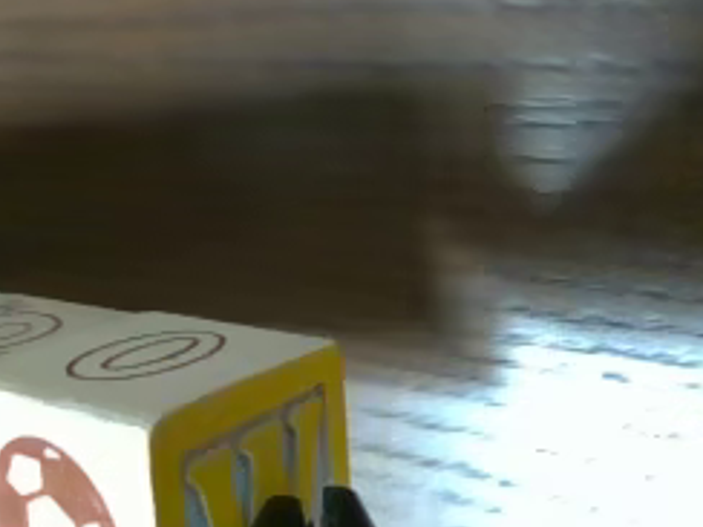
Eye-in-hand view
The spot at pixel (266,355) or the spot at pixel (445,470), farther from camera? Use a full sentence.

Measured from the camera, the farther of the spot at pixel (266,355) and the spot at pixel (445,470) is the spot at pixel (445,470).

The spot at pixel (1,421) or the spot at pixel (47,102), farther from camera? Use a full sentence.

Measured from the camera, the farther of the spot at pixel (1,421) and the spot at pixel (47,102) is the spot at pixel (47,102).

The spot at pixel (234,358) or the spot at pixel (491,479), farther from camera? Use a full sentence.

Measured from the camera, the farther of the spot at pixel (234,358) and the spot at pixel (491,479) is the spot at pixel (491,479).

I'd like to know the distance between the spot at pixel (266,355) and the spot at pixel (234,358). Use a full sentence.

The spot at pixel (266,355) and the spot at pixel (234,358) sit about 3 mm from each other.

Checking: how far is the spot at pixel (511,266) from my camera right now? Use a full sentence.

Judging by eye, the spot at pixel (511,266) is 114 mm from the camera.

Distance from the spot at pixel (47,102) to the spot at pixel (491,479)? Use a full sentence.

From the spot at pixel (491,479) to the spot at pixel (47,102) it is 87 mm.

Estimate the distance that separates the spot at pixel (445,470) and the spot at pixel (511,266). Use a full sentence.

Going straight from the spot at pixel (445,470) to the spot at pixel (511,266) covers 32 mm.

